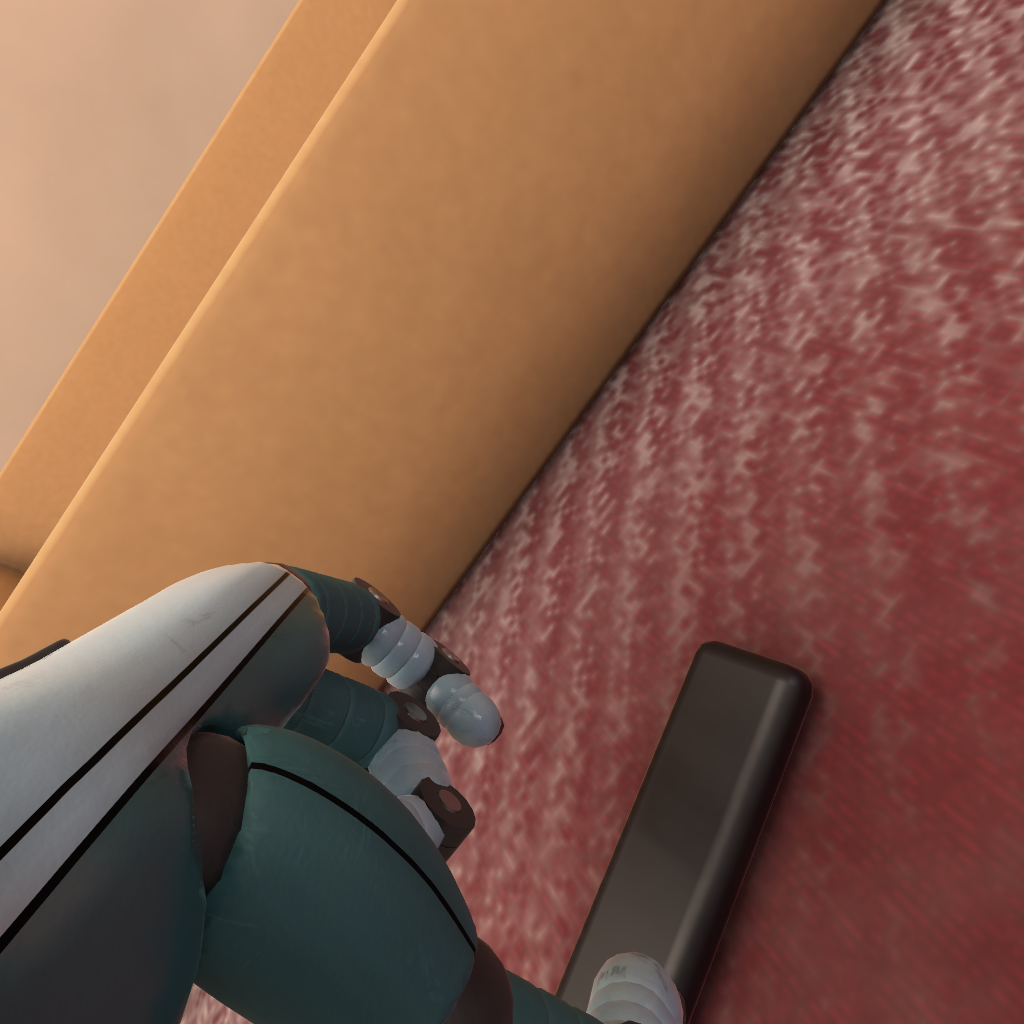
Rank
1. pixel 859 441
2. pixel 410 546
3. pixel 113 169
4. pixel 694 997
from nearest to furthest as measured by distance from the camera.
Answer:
pixel 694 997, pixel 859 441, pixel 410 546, pixel 113 169

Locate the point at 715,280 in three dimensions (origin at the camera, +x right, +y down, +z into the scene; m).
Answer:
(0.072, -0.081, 0.257)

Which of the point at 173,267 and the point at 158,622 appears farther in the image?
the point at 173,267

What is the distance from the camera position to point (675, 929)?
0.15 meters

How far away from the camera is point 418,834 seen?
83 mm

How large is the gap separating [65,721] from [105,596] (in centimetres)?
18.5

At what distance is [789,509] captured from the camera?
194mm

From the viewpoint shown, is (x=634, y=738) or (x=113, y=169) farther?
(x=113, y=169)

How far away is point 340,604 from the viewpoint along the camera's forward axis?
5.25 inches

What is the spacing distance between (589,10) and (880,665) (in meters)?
0.20

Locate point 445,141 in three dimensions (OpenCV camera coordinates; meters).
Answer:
(-0.019, -0.108, 0.214)

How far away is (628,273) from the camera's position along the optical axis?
0.844ft

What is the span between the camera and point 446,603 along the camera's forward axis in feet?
0.94

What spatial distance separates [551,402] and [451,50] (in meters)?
0.11

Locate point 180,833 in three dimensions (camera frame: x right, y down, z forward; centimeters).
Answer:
(-2.9, 2.8, 6.5)

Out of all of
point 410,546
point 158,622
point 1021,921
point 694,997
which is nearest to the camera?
point 158,622

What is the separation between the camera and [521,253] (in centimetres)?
23.8

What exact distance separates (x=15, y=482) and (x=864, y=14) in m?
0.57

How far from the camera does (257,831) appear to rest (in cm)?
7.1

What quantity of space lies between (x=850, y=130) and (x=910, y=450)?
0.13m

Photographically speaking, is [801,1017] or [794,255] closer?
[801,1017]

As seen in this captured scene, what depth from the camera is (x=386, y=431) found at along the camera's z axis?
244 mm

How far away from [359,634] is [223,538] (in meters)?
0.11
